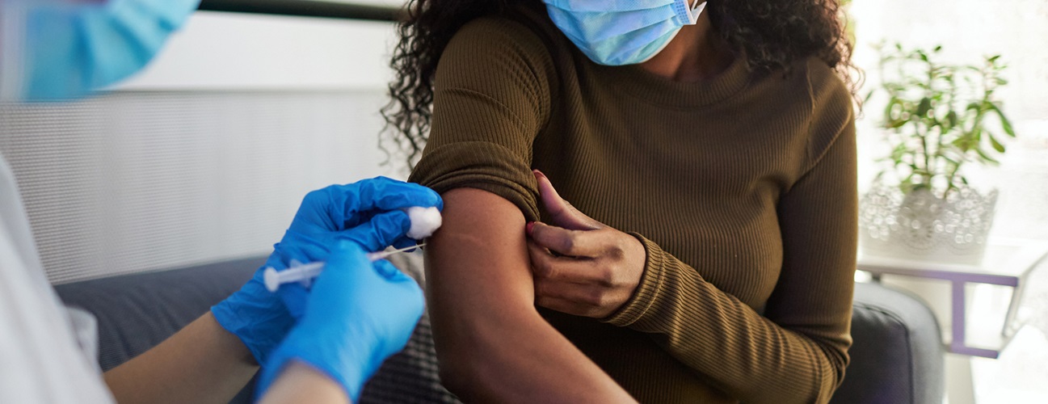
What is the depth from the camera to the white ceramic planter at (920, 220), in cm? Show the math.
Edge pixels: (859, 220), (991, 227)
Actual size across the line of sight ≈ 31.0 cm
Apparent size = √((991 − 859)² + (227 − 220)²) = 132 px
Focal length ≈ 770 px
Distance from the camera = focal length × actual size / apparent size = 770 × 31.0 / 132 = 180.8 cm
